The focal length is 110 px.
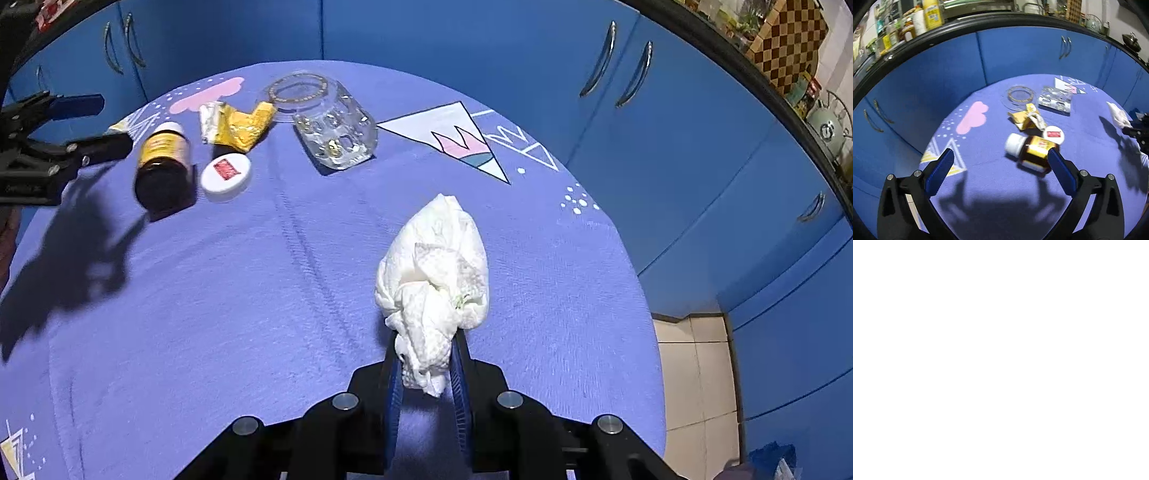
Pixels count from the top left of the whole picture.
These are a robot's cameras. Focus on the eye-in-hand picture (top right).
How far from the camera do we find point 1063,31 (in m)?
0.307

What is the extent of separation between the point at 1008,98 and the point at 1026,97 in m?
0.042

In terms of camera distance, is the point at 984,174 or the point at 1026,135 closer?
the point at 984,174

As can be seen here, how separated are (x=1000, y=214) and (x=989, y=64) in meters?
0.347

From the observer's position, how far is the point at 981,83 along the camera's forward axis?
339 millimetres

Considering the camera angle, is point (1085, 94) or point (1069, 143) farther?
point (1085, 94)

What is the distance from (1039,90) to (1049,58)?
234 millimetres

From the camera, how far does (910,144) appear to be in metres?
0.344

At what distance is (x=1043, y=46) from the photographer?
0.331 meters

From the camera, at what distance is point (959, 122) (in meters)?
0.217

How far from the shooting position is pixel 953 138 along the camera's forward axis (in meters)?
0.195

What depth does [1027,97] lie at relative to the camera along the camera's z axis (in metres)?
0.245

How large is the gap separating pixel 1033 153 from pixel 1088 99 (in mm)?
247

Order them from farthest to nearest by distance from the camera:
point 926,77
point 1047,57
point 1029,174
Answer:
point 1047,57
point 926,77
point 1029,174

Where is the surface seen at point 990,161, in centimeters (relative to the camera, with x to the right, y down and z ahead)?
(-1.5, 6.6, 16.5)

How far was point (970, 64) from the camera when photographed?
0.911 ft

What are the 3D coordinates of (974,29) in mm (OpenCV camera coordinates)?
(-64, -219, 213)
